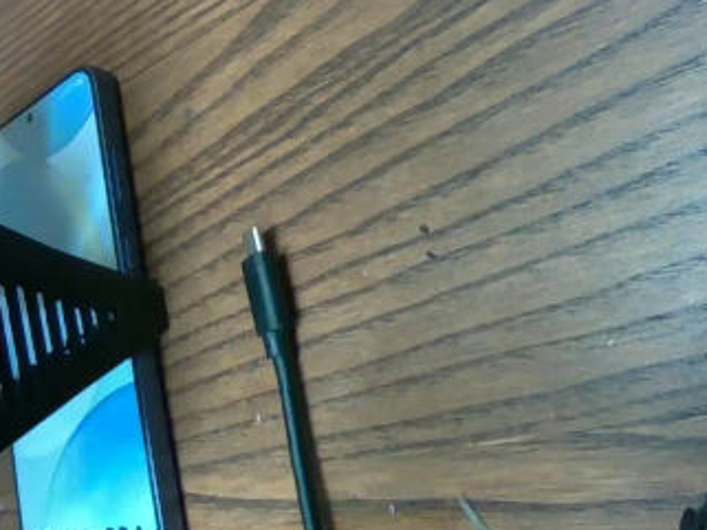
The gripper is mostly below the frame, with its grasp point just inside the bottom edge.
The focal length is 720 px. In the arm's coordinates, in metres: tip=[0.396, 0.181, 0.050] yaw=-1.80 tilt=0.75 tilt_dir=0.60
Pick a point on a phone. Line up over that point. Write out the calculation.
Phone: at (95, 465)
Going straight down, the gripper lands at: (524, 435)
Offset right in the image ≈ -0.130 m
Offset up in the image ≈ -0.024 m
Image right, in the arm's axes = (cos(yaw), sin(yaw)) = (cos(-1.80), sin(-1.80)) = (-0.227, -0.974)
Image up, in the arm's axes = (-sin(yaw), cos(yaw)) = (0.974, -0.227)
Move = offset right × image right + offset up × image up = -0.130 × (-0.227, -0.974) + (-0.024) × (0.974, -0.227) = (0.006, 0.132) m
Target = tip + move = (0.396, 0.181) + (0.006, 0.132) = (0.402, 0.313) m
Distance to move = √(0.006² + 0.132²) = 0.132 m
Lined up to begin with (within 0.02 m)? 0.132 ≥ 0.02, so no
